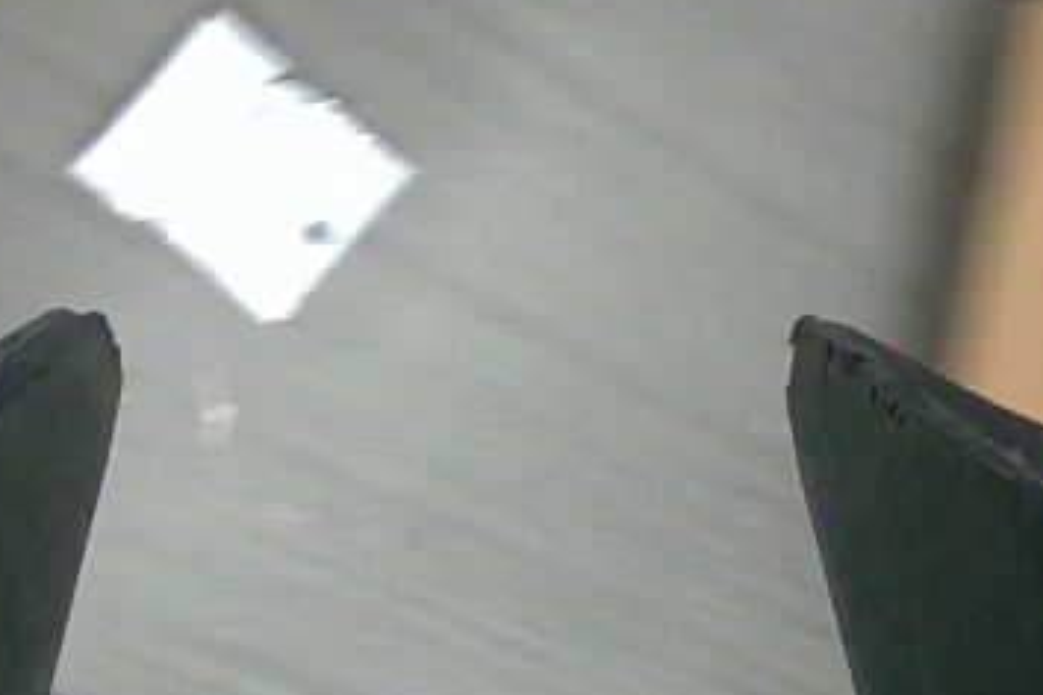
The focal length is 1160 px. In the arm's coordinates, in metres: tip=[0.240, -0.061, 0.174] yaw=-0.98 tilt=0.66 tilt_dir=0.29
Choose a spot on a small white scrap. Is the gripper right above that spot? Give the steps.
Small white scrap: at (228, 154)
Where the gripper would land: (316, 125)
Gap right in the image ≈ -0.023 m
Gap up in the image ≈ -0.007 m
Image right, in the arm's axes = (cos(yaw), sin(yaw)) = (cos(-0.98), sin(-0.98)) = (0.557, -0.830)
Image up, in the arm's axes = (-sin(yaw), cos(yaw)) = (0.830, 0.557)
Move = gap right · image right + gap up · image up = -0.023 · (0.557, -0.830) + (-0.007) · (0.830, 0.557) = (-0.019, 0.015) m
Target = tip + move = (0.240, -0.061) + (-0.019, 0.015) = (0.221, -0.046) m
Length of the move = √((-0.019)² + 0.015²) = 0.024 m
Lined up (within 0.02 m)? 0.024 ≥ 0.02, so no
